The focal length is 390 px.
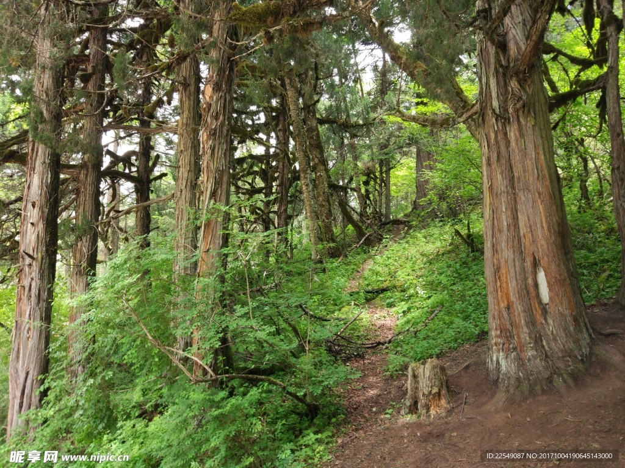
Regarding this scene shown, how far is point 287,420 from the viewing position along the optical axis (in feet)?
15.9

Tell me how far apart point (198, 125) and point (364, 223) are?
9.92 m

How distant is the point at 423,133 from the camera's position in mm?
11492

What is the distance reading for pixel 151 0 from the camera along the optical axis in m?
7.31

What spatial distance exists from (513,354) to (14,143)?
28.8 ft

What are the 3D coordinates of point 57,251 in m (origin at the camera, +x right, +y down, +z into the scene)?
(-4.63, 0.33, 7.13)

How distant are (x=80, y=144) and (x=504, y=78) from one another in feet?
21.4

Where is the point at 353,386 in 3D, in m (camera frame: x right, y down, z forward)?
(0.60, 2.28, 5.85)

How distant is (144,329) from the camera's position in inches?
156

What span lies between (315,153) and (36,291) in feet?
26.4

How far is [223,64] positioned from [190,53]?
3.50 ft

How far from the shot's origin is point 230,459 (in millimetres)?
3900

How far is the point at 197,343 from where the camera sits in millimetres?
4281

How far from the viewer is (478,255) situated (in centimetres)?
948

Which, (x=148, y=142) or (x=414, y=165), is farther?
(x=414, y=165)

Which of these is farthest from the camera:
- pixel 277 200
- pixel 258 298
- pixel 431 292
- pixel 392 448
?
pixel 277 200

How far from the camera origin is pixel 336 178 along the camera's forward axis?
16.7 metres

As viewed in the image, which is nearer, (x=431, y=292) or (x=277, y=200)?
(x=431, y=292)

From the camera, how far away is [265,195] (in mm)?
10953

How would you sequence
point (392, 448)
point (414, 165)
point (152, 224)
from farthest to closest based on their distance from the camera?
point (414, 165)
point (152, 224)
point (392, 448)

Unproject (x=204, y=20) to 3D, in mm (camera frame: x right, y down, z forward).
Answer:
(-1501, -2981, 5473)

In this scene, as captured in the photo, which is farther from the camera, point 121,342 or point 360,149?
point 360,149

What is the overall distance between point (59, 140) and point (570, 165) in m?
9.86
